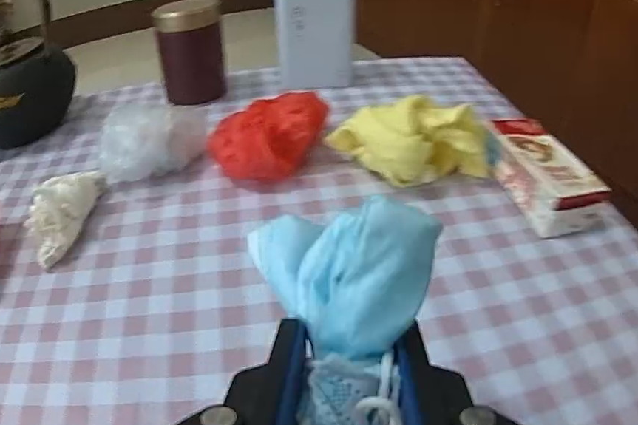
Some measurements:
To reach the maroon canister, which is stationary, would the crumpled light-blue face mask move closer to the camera or farther from the camera? Farther
i need to know: does the crumpled light-blue face mask go farther from the camera or closer to the camera when it's moved to the pale-blue tin at pixel x=316, y=29? Farther
For the black kettle to end up horizontally centred in the image, which way sideways does it need to move? Right
If you use the red plastic bag at pixel x=270, y=137 as a reference, is the red-and-white packet on the left or the right in the photo? Right
Imagine someone sliding the white paper wad over to the red-and-white packet. Right or left, in the image? Right
Please state how far the pale-blue tin at pixel x=316, y=29 has to travel left/right, up/down and forward/back, in directions relative to the camera, to get to the red-and-white packet at pixel x=551, y=177. Right by 171 mm; down by 163 mm; back by 143 mm
Relative to the black kettle, is the maroon canister on the left or the right in the image? Right
Given the crumpled light-blue face mask, is the maroon canister left or right of it in the image? Left
